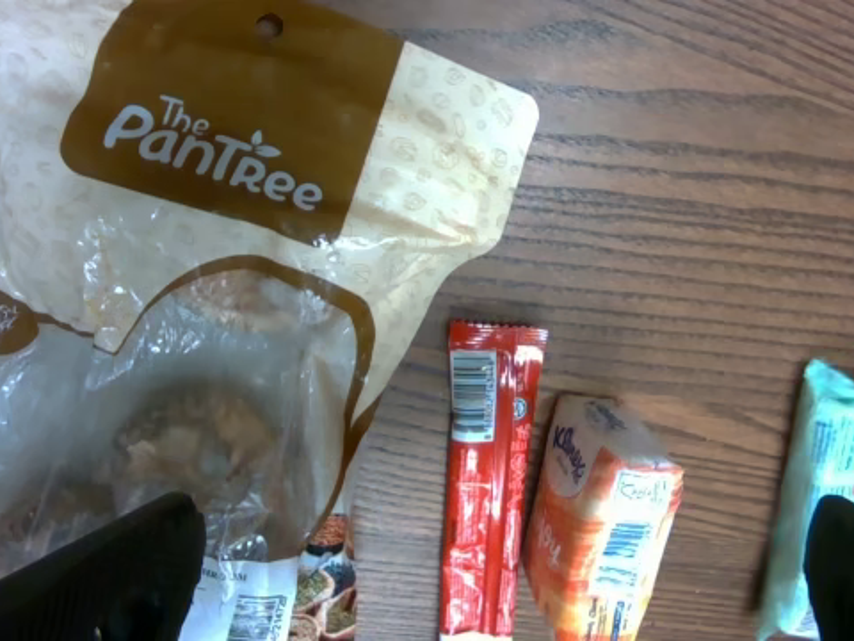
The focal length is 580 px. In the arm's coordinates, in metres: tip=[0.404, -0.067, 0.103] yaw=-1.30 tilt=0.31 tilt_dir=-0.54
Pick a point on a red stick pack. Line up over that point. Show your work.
Red stick pack: pixel (493, 353)
Spot straight below the gripper: (421, 344)
Gap right in the picture ≈ 0.022 m
Gap up in the picture ≈ -0.002 m
Picture right, in the arm's axes = (cos(yaw), sin(yaw)) = (cos(-1.30), sin(-1.30)) = (0.267, -0.964)
Picture up, in the arm's axes = (-sin(yaw), cos(yaw)) = (0.964, 0.267)
Move = gap right * picture right + gap up * picture up = 0.022 * (0.267, -0.964) + (-0.002) * (0.964, 0.267) = (0.004, -0.022) m
New position = tip + move = (0.404, -0.067) + (0.004, -0.022) = (0.408, -0.089) m
Distance to move = sqrt(0.004^2 + (-0.022)^2) = 0.022 m
Lined up already (within 0.02 m)? 0.022 >= 0.02, so no
